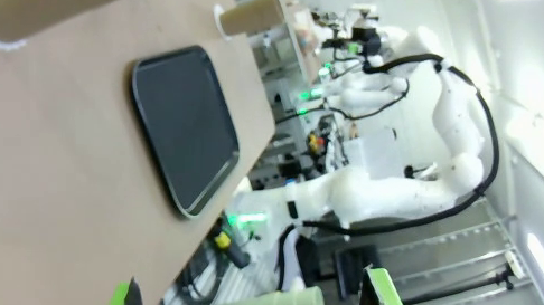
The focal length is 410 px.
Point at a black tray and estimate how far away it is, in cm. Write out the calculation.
Pixel: (179, 101)
Endpoints: (163, 55), (212, 195)
Size in the image = √((212 − 163)² + (195 − 55)²) = 148 px
Actual size ≈ 26.0 cm
Distance from the camera = focal length × actual size / size in the image = 410 × 26.0 / 148 = 72.0 cm
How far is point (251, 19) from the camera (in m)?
0.99
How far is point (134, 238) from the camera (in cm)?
50.5
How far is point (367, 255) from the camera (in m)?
3.58
